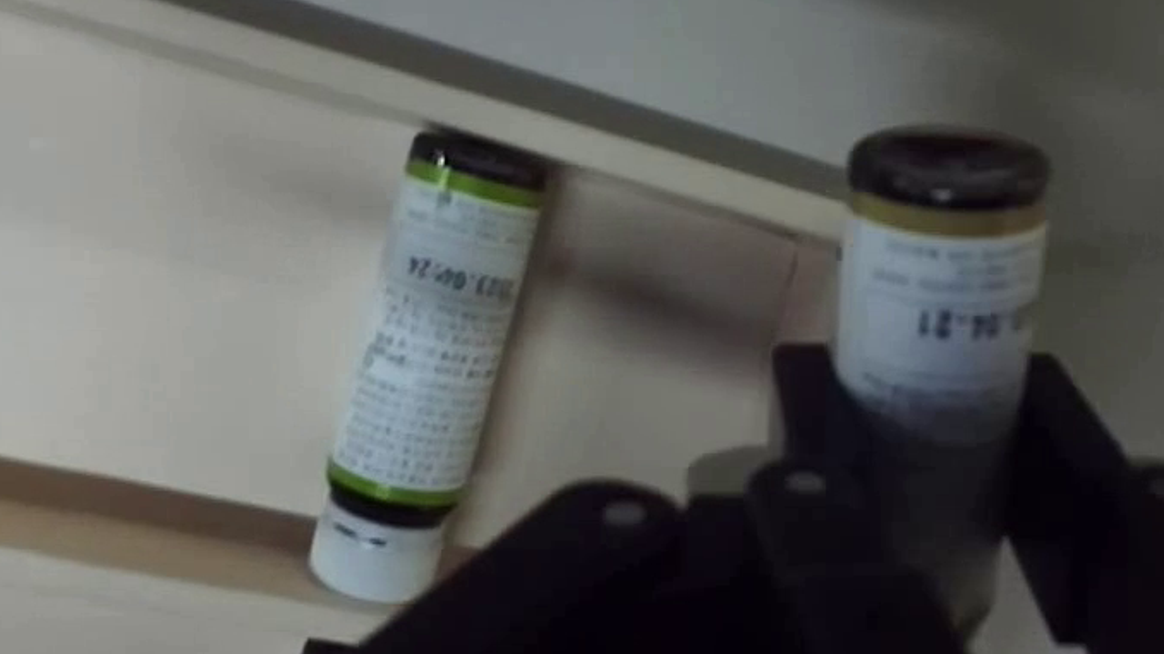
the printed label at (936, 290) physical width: 2.4 centimeters
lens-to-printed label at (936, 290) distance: 14.9 centimeters
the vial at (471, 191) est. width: 2.2 centimeters
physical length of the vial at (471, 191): 8.1 centimeters
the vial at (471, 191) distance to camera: 20.3 centimeters
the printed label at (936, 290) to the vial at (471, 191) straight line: 8.6 centimeters
